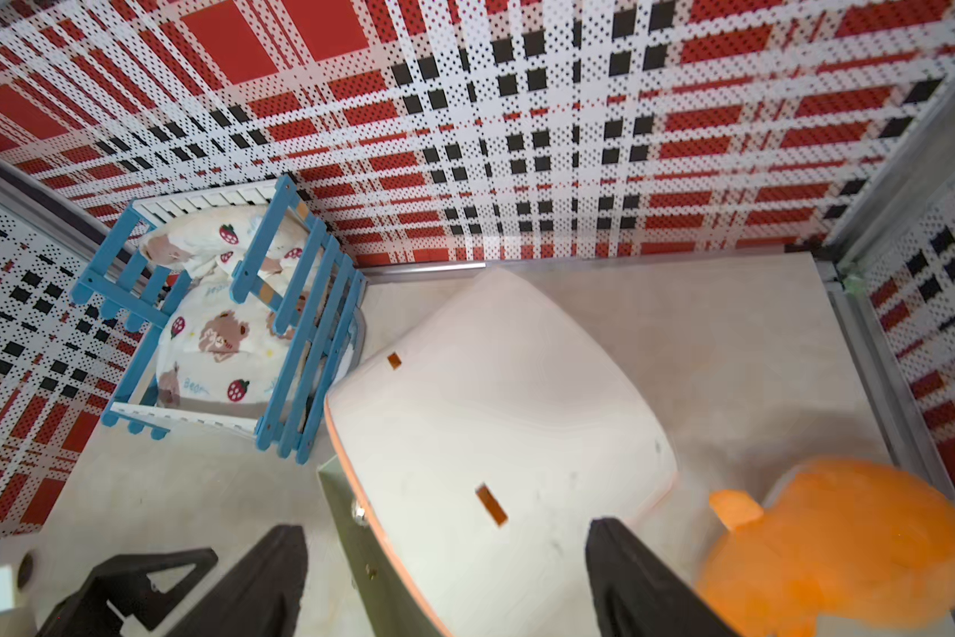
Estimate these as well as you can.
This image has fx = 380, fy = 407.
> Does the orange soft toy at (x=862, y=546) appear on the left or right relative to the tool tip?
right
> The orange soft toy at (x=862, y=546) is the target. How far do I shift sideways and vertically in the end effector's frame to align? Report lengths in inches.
right: 11.9 inches, then down: 6.5 inches
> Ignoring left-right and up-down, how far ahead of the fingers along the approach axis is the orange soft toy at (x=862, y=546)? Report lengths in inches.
4.8 inches
